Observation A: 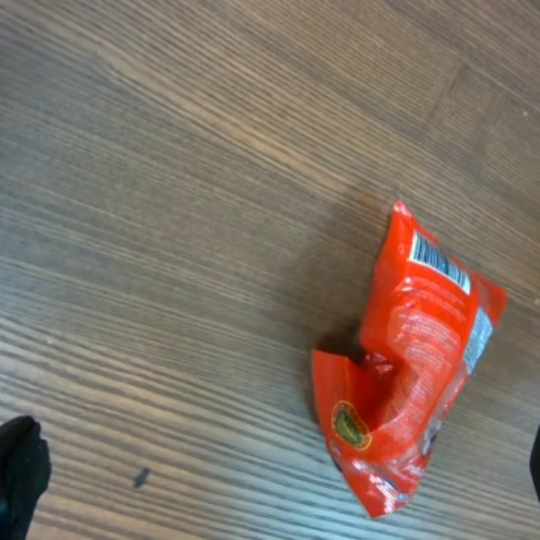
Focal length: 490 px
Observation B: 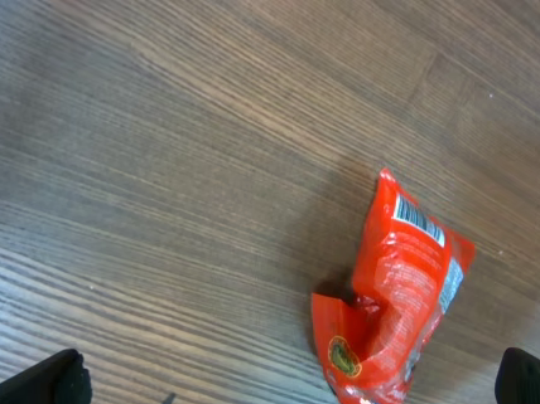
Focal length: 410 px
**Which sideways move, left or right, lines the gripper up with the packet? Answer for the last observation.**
Right

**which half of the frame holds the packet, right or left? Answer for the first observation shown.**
Right

